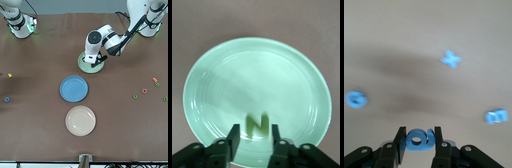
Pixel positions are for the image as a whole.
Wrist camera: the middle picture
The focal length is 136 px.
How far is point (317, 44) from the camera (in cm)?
16.9
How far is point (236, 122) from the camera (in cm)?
21.5
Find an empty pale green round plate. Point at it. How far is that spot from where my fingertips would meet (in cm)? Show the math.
Where the fingertips would meet: at (255, 136), depth ≈ 16.4 cm
Empty pale green round plate: at (213, 80), depth ≈ 18.9 cm
Ahead = object depth - fingertip depth = 18.9 - 16.4 = 2.5 cm
Right of the fingertips ≈ -6.0 cm
Down from the fingertips ≈ -6.9 cm
Total distance = √(ahead² + right² + down²) = √(2.5² + (-6.0)² + (-6.9)²) = 9.5 cm
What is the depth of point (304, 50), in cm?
17.3
